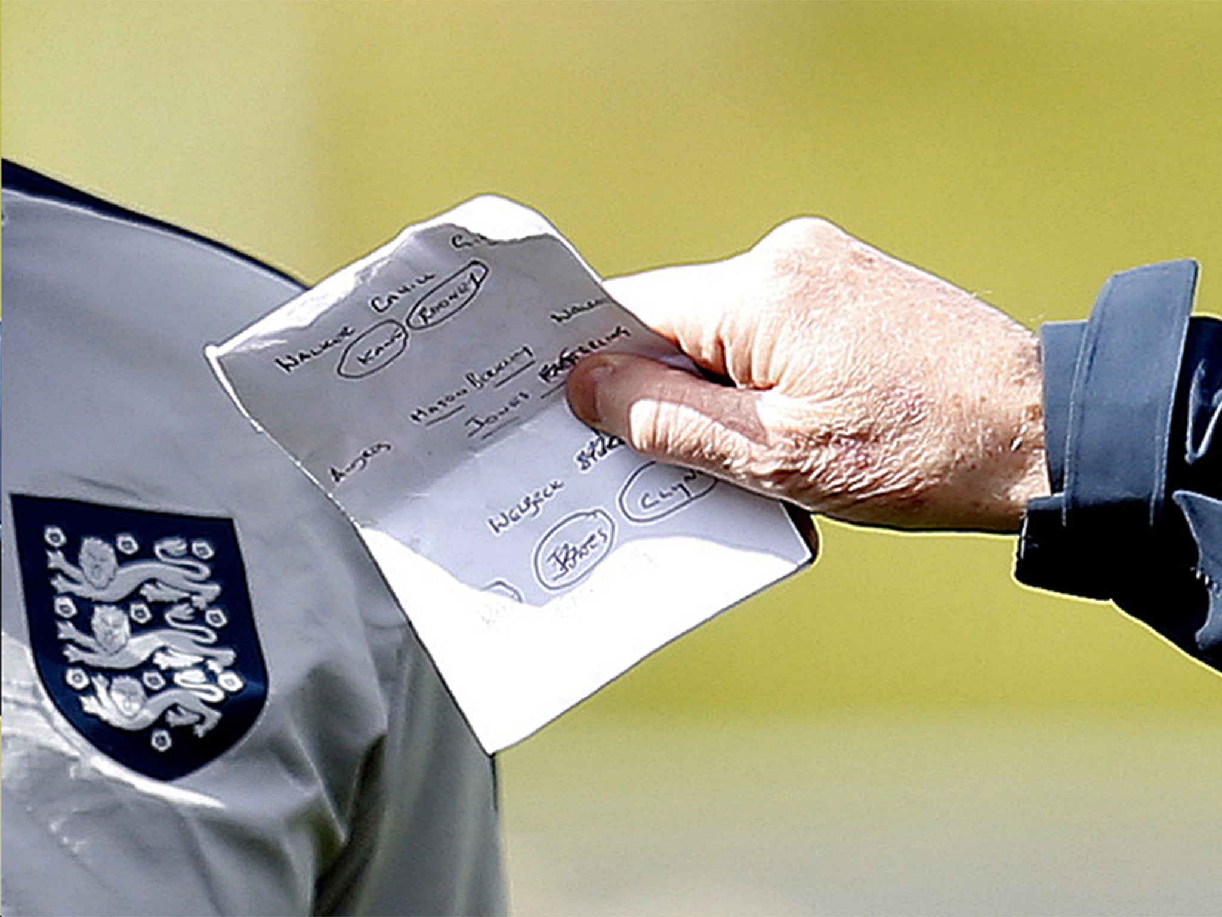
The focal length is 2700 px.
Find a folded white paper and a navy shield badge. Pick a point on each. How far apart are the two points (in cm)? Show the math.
Folded white paper: pixel (496, 461), depth ≈ 82.4 cm
Navy shield badge: pixel (142, 628), depth ≈ 87.7 cm
Gap in the image plane ≈ 12.9 cm
Depth gap = 87.7 - 82.4 = 5.3 cm
Straight-line distance = √(gap in the image plane² + depth gap²) = √(12.9² + 5.3²) = 13.9 cm
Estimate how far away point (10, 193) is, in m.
0.903
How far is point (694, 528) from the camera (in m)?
0.812
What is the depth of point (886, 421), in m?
0.816
